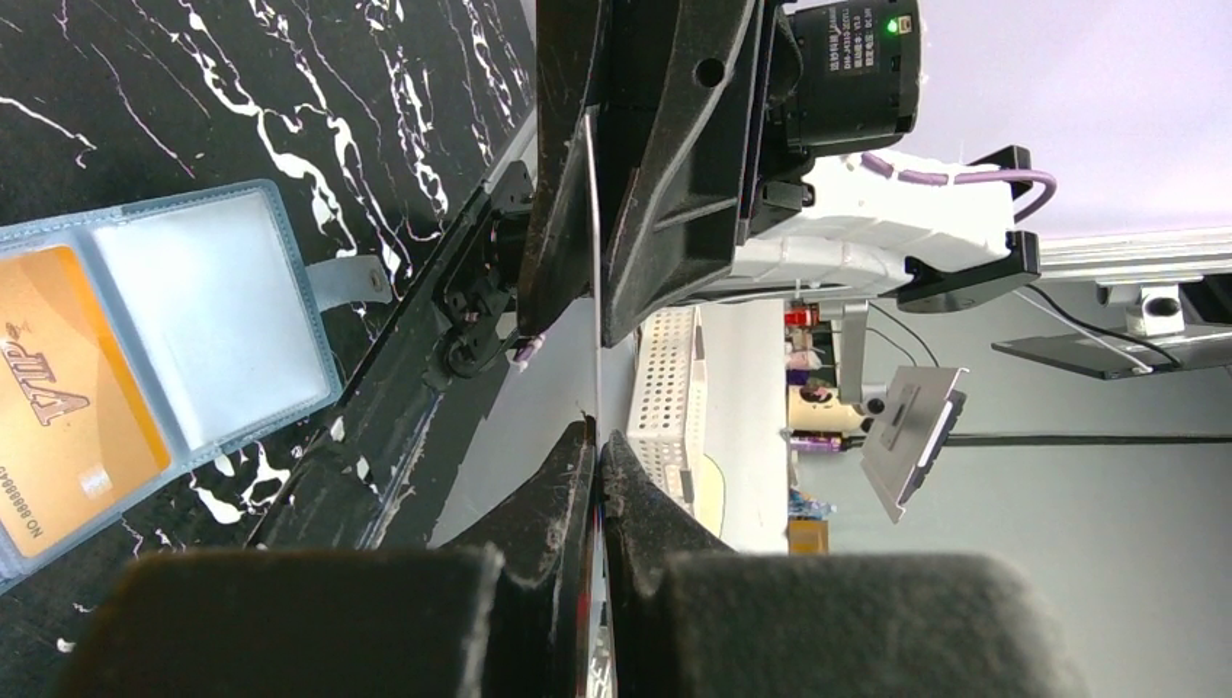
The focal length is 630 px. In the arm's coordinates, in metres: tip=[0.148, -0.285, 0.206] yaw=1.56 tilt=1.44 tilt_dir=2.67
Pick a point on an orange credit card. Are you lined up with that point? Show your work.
Orange credit card: at (83, 451)
Going straight down, the gripper lands at: (58, 442)
Offset right in the picture: about 0.007 m
Offset up in the picture: about -0.003 m
Picture right, in the arm's axes = (cos(yaw), sin(yaw)) = (cos(1.56), sin(1.56)) = (0.011, 1.000)
Picture up, in the arm's axes = (-sin(yaw), cos(yaw)) = (-1.000, 0.011)
Move = offset right * picture right + offset up * picture up = 0.007 * (0.011, 1.000) + (-0.003) * (-1.000, 0.011) = (0.003, 0.007) m
Goal = tip + move = (0.148, -0.285) + (0.003, 0.007) = (0.151, -0.278) m
Length of the move = sqrt(0.003^2 + 0.007^2) = 0.008 m
Lined up (within 0.02 m)? 0.008 < 0.02, so yes
